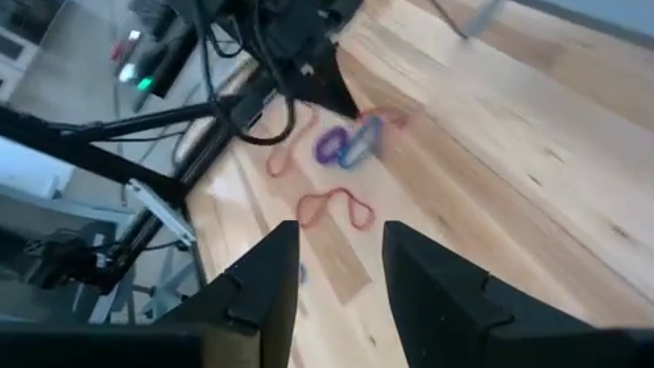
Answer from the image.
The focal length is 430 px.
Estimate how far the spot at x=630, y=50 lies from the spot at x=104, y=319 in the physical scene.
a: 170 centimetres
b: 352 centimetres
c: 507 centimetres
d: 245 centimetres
a
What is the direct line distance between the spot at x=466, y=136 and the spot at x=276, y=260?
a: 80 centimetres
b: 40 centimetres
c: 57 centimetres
b
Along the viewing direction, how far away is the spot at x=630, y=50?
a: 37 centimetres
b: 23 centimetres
a
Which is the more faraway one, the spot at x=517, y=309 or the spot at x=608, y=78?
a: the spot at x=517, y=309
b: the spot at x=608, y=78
b
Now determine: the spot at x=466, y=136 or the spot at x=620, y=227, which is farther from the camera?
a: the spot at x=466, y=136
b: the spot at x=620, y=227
a
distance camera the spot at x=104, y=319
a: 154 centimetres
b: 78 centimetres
a
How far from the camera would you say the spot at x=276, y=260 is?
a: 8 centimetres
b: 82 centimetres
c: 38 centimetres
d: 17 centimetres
a
